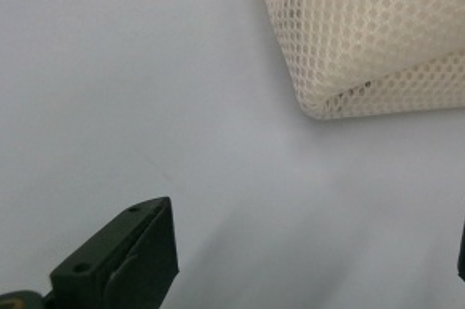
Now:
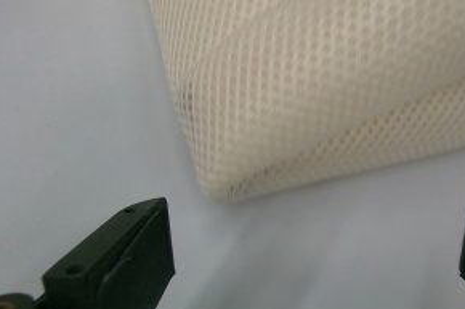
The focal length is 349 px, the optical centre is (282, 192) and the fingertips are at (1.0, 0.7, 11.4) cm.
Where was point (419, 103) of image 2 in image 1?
out of view
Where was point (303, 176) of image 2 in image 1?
[396, 103]
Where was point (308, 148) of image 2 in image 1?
[405, 69]
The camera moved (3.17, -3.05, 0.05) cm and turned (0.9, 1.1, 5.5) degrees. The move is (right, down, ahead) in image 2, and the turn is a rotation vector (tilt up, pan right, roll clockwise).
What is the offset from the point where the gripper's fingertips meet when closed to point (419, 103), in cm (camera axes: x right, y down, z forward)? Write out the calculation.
Same point in image 1: out of view, so can't triangulate
Depth ≈ 13.8 cm
Right of the camera = (x − centre x) × depth / focal length = (419 − 282) × 13.8 / 349 = 5.4 cm
Down from the camera = (y − centre y) × depth / focal length = (103 − 192) × 13.8 / 349 = -3.5 cm
Offset = (right, down, depth) − fingertips = (5.4, -3.5, 13.8) − (1.0, 0.7, 11.4) = (4.4, -4.2, 2.4) cm
Would closing now pinch that exact spot? no
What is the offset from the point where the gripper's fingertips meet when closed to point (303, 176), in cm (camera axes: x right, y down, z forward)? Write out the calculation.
Same point in image 1: (396, 103)
Lens distortion: small
Corrected for the turn = (396, 103) rotated by (-0.9, -1.1, -5.5) degrees = (380, 99)
Shift in x = 380 − 303 = 77 px
Pixels from centre = 380 − 282 = 98 px
Depth = (focal length × move right − pixels from centre × move ahead) / shift = (349 × 3.17 − 98 × 0.05) / 77 = (1106.33 − 4.9) / 77 = 1101.43 / 77 = 14.3 cm
Right of the camera = (x − centre x) × depth / focal length = (303 − 282) × 14.3 / 349 = 0.9 cm
Down from the camera = (y − centre y) × depth / focal length = (176 − 192) × 14.3 / 349 = -0.7 cm
Offset = (right, down, depth) − fingertips = (0.9, -0.7, 14.3) − (1.0, 0.7, 11.4) = (-0.1, -1.4, 2.9) cm
Would closing now pinch that exact spot? no
